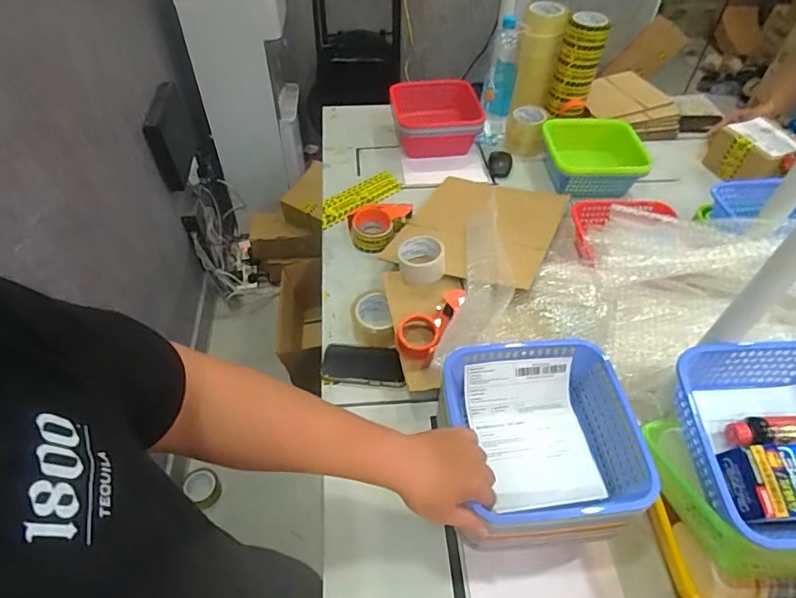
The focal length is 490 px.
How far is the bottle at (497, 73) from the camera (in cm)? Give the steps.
Opposite edges: (512, 14), (487, 146)
Real size ≈ 34.6 cm
Size in pixels = √((512 - 487)² + (146 - 14)²) = 134 px
Depth = focal length · real size / size in pixels = 490 · 34.6 / 134 = 126.5 cm
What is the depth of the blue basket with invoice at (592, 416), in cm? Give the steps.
Opposite edges: (443, 424), (638, 424)
Real size ≈ 25.1 cm
Size in pixels = 638 - 443 = 195 px
Depth = focal length · real size / size in pixels = 490 · 25.1 / 195 = 63.1 cm
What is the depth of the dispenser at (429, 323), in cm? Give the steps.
Opposite edges: (459, 288), (417, 367)
Real size ≈ 15.6 cm
Size in pixels = √((459 - 417)² + (367 - 288)²) = 89 px
Depth = focal length · real size / size in pixels = 490 · 15.6 / 89 = 85.9 cm
